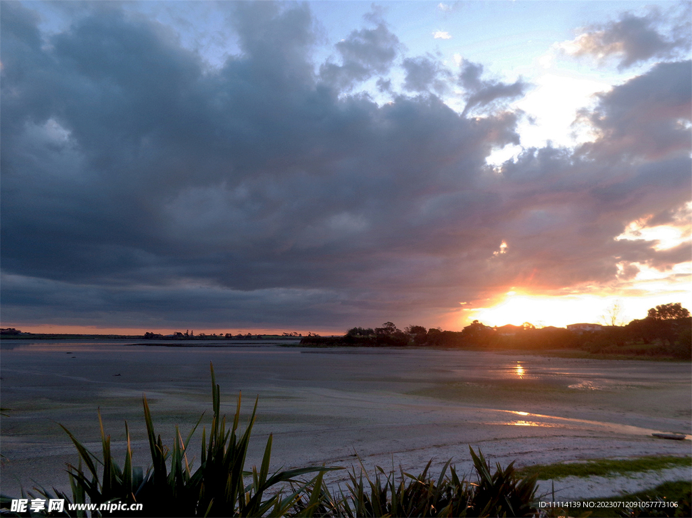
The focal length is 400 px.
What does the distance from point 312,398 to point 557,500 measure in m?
16.7

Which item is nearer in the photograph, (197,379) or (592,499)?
(592,499)

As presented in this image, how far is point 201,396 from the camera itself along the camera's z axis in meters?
22.3

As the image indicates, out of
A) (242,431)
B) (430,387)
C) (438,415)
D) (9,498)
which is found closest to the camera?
(9,498)

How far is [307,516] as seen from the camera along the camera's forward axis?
9.20ft

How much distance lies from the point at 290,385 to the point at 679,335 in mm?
68489

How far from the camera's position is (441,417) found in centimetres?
1667

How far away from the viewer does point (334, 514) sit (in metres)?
4.39

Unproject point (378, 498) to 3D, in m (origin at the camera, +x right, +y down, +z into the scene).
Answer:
(0.34, 2.51, 4.22)

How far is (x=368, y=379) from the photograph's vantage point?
3297 cm

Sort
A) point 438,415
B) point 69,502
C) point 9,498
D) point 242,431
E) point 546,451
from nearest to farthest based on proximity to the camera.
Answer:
point 9,498 < point 69,502 < point 546,451 < point 242,431 < point 438,415

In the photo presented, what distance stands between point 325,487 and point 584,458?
885cm

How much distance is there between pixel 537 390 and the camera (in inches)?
1061

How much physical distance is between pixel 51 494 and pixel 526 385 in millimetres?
28962

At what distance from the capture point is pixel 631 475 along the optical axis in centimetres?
857

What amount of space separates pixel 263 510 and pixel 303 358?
61.3m

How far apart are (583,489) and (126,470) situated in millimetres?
8468

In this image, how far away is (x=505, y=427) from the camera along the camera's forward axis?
48.8ft

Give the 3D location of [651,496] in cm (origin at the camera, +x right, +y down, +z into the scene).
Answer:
(545, 424, 716)

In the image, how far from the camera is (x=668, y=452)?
437 inches

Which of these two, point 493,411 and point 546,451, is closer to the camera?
point 546,451

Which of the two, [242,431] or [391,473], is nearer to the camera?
[391,473]

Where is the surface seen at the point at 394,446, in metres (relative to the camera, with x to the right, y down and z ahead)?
(1.40, 5.45, 11.66)
